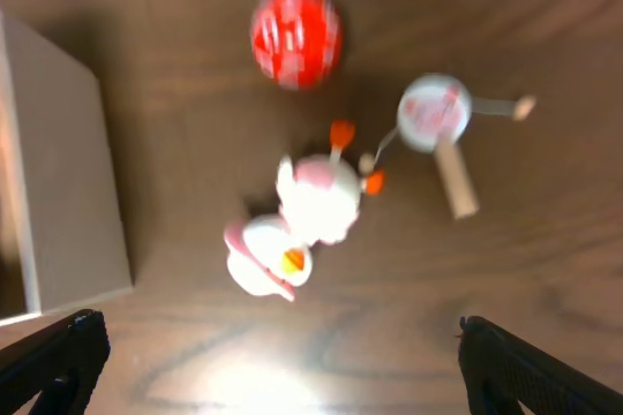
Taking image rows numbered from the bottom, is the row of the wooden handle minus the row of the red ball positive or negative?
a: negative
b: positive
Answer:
a
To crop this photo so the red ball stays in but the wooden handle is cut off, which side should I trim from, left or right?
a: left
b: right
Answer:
b
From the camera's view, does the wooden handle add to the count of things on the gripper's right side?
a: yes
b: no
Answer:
a
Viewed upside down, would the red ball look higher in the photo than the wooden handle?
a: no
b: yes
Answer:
a
